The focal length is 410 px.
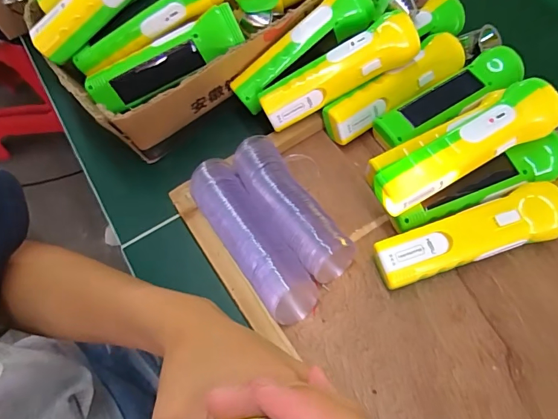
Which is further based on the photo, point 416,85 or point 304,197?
point 416,85

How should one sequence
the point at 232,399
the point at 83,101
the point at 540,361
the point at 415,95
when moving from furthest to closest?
the point at 415,95 → the point at 83,101 → the point at 540,361 → the point at 232,399

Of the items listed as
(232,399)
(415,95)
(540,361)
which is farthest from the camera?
(415,95)

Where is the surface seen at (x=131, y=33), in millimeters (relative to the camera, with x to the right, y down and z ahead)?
(-146, -174, 407)

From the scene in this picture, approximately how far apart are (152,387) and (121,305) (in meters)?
0.22

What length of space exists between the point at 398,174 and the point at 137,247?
25.8 centimetres

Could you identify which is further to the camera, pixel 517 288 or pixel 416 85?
pixel 416 85

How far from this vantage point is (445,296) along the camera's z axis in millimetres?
358

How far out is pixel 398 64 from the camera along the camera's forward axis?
40.6 cm

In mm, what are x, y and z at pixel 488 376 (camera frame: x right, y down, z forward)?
(172, 137, 328)

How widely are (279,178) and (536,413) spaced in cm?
28.5

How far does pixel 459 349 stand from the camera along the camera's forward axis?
13.34 inches

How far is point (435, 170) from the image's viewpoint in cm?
32.3

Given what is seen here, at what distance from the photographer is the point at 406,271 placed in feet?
1.11

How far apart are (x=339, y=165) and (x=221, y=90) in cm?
14.5

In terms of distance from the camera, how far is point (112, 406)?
0.41 m

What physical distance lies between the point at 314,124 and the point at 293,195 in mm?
102

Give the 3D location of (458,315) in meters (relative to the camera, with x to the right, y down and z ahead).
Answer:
(0.157, 0.093, 0.351)

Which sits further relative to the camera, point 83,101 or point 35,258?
point 83,101

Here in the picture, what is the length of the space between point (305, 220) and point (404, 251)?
0.289 ft

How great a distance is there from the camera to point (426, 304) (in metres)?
0.36

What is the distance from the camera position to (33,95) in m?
1.49

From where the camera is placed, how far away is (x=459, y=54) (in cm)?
42.7
